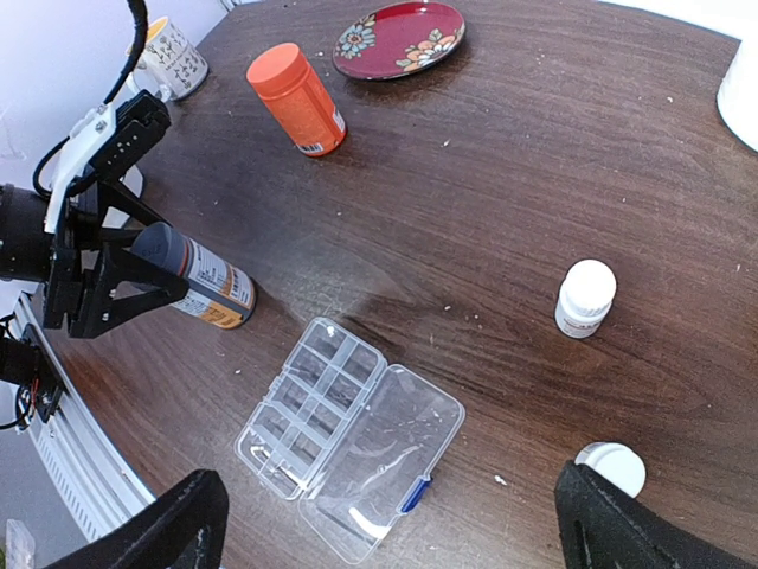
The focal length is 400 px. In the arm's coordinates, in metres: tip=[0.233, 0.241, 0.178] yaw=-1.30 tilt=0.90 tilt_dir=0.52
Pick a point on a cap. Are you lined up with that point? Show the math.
Cap: at (588, 289)
Going straight down, the gripper lands at: (470, 471)
Error right in the image: about 0.080 m
Error up in the image: about 0.090 m
Image right, in the arm's axes = (cos(yaw), sin(yaw)) = (cos(-1.30), sin(-1.30)) = (0.267, -0.964)
Image up, in the arm's axes = (-sin(yaw), cos(yaw)) = (0.964, 0.267)
Move = error right * image right + error up * image up = 0.080 * (0.267, -0.964) + 0.090 * (0.964, 0.267) = (0.108, -0.053) m
Target = tip + move = (0.233, 0.241) + (0.108, -0.053) = (0.341, 0.188) m
Length of the move = sqrt(0.108^2 + (-0.053)^2) = 0.120 m
Lined up (within 0.02 m)? 0.120 >= 0.02, so no
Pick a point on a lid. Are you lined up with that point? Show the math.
Lid: at (348, 433)
Going straight down, the gripper lands at: (470, 471)
Error right in the image: about -0.084 m
Error up in the image: about 0.030 m
Image right, in the arm's axes = (cos(yaw), sin(yaw)) = (cos(-1.30), sin(-1.30)) = (0.267, -0.964)
Image up, in the arm's axes = (-sin(yaw), cos(yaw)) = (0.964, 0.267)
Move = error right * image right + error up * image up = -0.084 * (0.267, -0.964) + 0.030 * (0.964, 0.267) = (0.006, 0.089) m
Target = tip + move = (0.233, 0.241) + (0.006, 0.089) = (0.239, 0.330) m
Length of the move = sqrt(0.006^2 + 0.089^2) = 0.089 m
Lined up (within 0.02 m)? 0.089 >= 0.02, so no
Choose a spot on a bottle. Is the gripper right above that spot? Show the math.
Bottle: at (282, 77)
Going straight down, the gripper lands at: (470, 471)
Error right in the image: about -0.104 m
Error up in the image: about 0.285 m
Image right, in the arm's axes = (cos(yaw), sin(yaw)) = (cos(-1.30), sin(-1.30)) = (0.267, -0.964)
Image up, in the arm's axes = (-sin(yaw), cos(yaw)) = (0.964, 0.267)
Move = error right * image right + error up * image up = -0.104 * (0.267, -0.964) + 0.285 * (0.964, 0.267) = (0.247, 0.176) m
Target = tip + move = (0.233, 0.241) + (0.247, 0.176) = (0.480, 0.417) m
Length of the move = sqrt(0.247^2 + 0.176^2) = 0.303 m
Lined up (within 0.02 m)? 0.303 >= 0.02, so no
